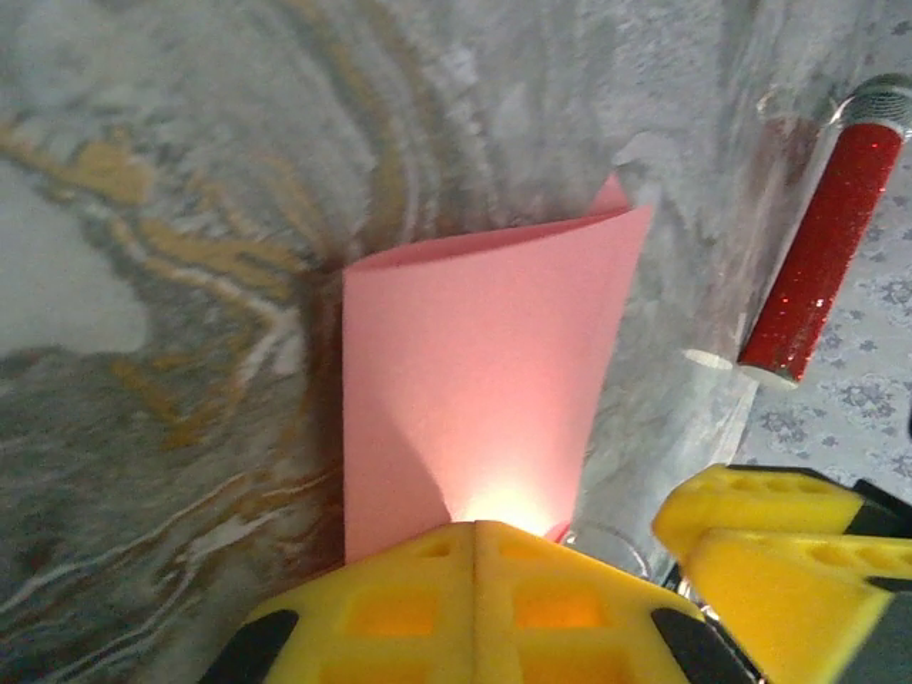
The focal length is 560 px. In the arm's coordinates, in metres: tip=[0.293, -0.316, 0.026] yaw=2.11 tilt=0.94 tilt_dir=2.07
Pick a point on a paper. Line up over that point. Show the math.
Paper: at (478, 378)
Where the gripper would land: (419, 523)
Offset right in the image ≈ 0.014 m
Offset up in the image ≈ 0.024 m
Image right, in the arm's axes = (cos(yaw), sin(yaw)) = (cos(2.11), sin(2.11)) = (-0.513, 0.858)
Image up, in the arm's axes = (-sin(yaw), cos(yaw)) = (-0.858, -0.513)
Move = offset right * image right + offset up * image up = 0.014 * (-0.513, 0.858) + 0.024 * (-0.858, -0.513) = (-0.028, 0.000) m
Target = tip + move = (0.293, -0.316) + (-0.028, 0.000) = (0.265, -0.316) m
Length of the move = sqrt((-0.028)^2 + 0.000^2) = 0.028 m
Lined up already (within 0.02 m)? 0.028 >= 0.02, so no
